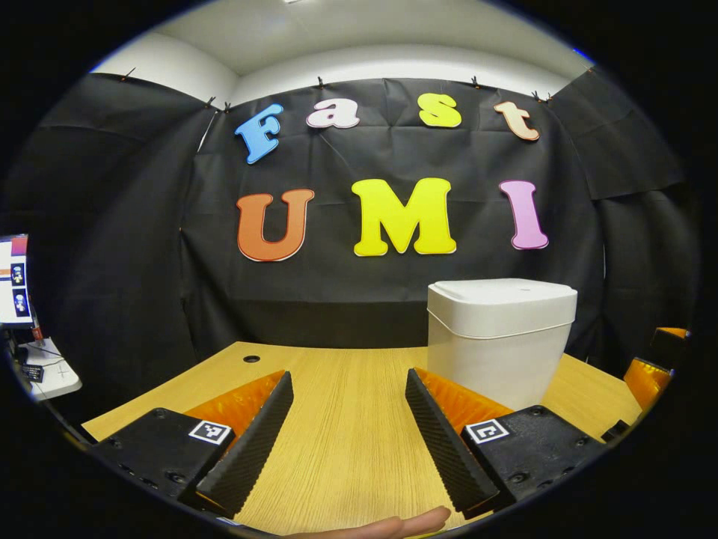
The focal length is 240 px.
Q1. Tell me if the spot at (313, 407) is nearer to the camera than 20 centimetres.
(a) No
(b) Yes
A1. (a) No

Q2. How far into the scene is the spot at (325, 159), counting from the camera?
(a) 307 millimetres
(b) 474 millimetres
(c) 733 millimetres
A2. (c) 733 millimetres

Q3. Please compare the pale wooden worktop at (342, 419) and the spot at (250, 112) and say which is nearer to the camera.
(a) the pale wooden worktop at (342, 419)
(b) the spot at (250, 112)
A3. (a) the pale wooden worktop at (342, 419)

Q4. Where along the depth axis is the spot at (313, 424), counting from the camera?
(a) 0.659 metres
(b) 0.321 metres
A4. (b) 0.321 metres

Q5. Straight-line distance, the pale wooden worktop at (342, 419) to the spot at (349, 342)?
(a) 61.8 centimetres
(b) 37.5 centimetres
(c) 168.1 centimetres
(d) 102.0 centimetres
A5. (b) 37.5 centimetres

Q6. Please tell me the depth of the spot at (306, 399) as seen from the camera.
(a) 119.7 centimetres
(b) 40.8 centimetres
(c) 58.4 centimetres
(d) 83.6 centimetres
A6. (b) 40.8 centimetres

